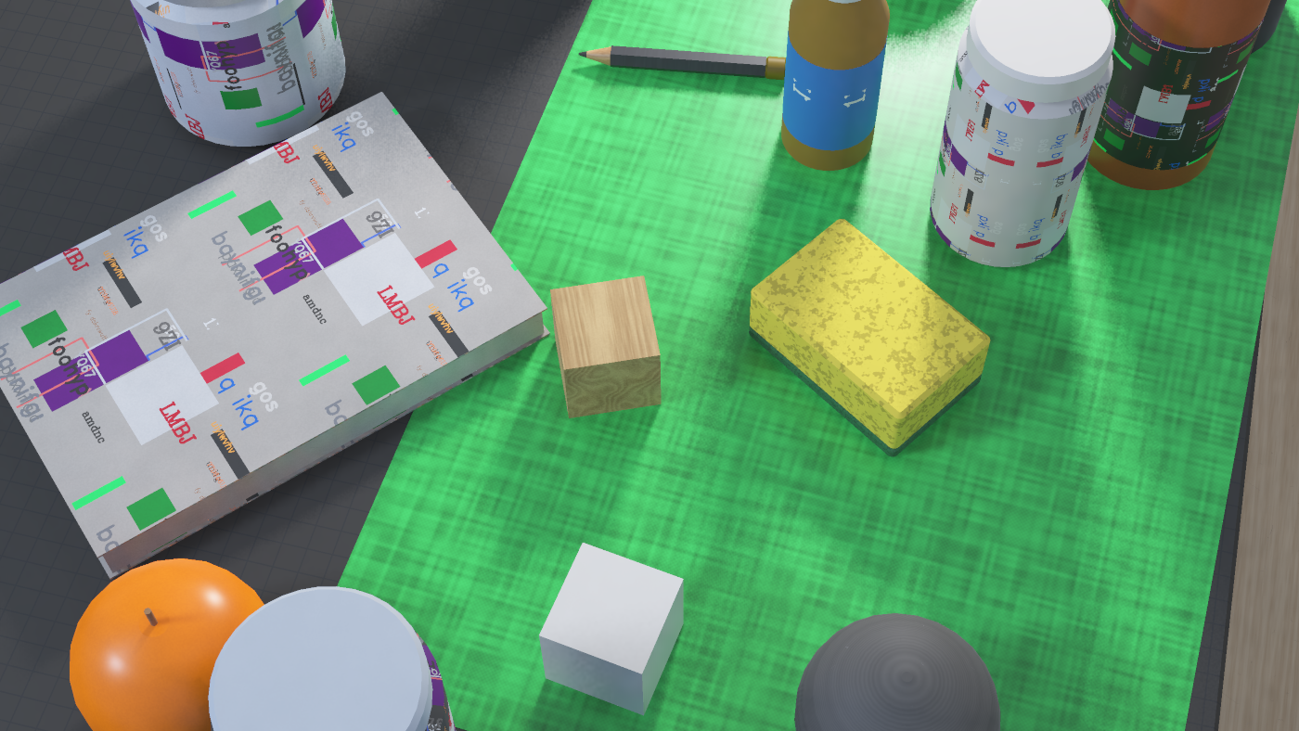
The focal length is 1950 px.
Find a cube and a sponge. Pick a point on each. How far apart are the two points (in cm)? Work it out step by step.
Cube: at (607, 346), depth ≈ 78.8 cm
Sponge: at (868, 336), depth ≈ 79.4 cm
Gap across the image ≈ 10.6 cm
Depth gap = 79.4 - 78.8 = 0.6 cm
Distance = √(gap across the image² + depth gap²) = √(10.6² + 0.6²) = 10.6 cm
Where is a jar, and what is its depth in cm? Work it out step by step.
Position in the image: (1020, 126)
Edge pixels: (945, 114), (1092, 141)
Span in the image = √((1092 - 945)² + (141 - 114)²) = 149 px
True span ≈ 6.0 cm
Depth = focal length × true span / span in the image = 1950 × 6.0 / 149 = 78.5 cm
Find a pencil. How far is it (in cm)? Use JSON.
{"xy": [689, 61], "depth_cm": 90.4}
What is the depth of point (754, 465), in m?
0.80
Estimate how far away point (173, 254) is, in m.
0.84
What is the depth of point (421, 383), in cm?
81.0
